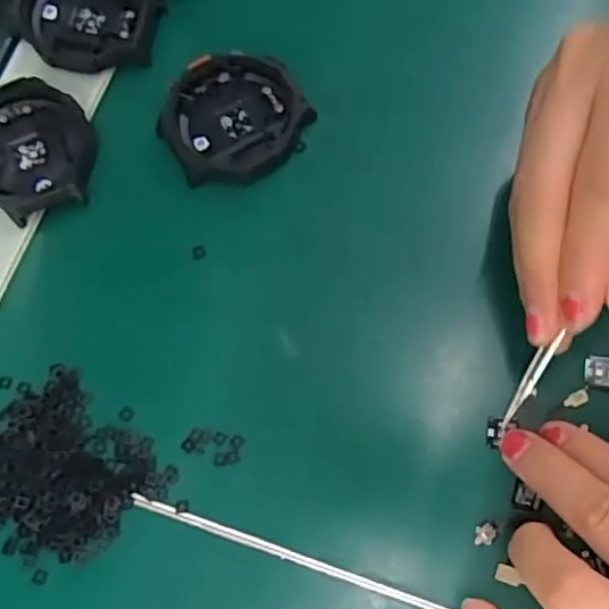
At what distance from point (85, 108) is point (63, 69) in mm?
18

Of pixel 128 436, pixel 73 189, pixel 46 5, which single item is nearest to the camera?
pixel 128 436

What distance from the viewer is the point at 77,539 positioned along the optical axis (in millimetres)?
234

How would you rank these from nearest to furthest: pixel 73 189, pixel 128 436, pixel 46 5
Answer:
pixel 128 436 < pixel 73 189 < pixel 46 5

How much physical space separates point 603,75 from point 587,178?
2.7 centimetres

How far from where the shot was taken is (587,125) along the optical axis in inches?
7.26

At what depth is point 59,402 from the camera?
0.822 ft

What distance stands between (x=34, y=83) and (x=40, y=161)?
30mm

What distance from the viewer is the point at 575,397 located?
0.228m

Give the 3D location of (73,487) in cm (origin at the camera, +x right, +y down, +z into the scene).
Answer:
(-7.5, 6.1, 23.4)

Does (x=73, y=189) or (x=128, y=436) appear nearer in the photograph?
(x=128, y=436)

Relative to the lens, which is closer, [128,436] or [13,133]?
[128,436]

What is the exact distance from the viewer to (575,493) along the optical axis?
7.51 inches

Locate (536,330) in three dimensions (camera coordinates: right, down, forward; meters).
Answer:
(0.073, 0.008, 0.207)

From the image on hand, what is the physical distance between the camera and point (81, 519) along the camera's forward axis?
0.767ft

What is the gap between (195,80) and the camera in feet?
0.912

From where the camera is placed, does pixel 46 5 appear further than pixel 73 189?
Yes

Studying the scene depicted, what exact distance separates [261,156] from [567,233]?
0.394ft

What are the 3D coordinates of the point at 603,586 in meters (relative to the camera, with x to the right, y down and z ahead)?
(0.079, 0.075, 0.167)

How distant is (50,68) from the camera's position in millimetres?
290

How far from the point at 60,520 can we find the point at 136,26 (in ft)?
0.616

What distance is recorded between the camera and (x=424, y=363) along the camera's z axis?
0.698 metres

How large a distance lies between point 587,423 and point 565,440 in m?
0.015
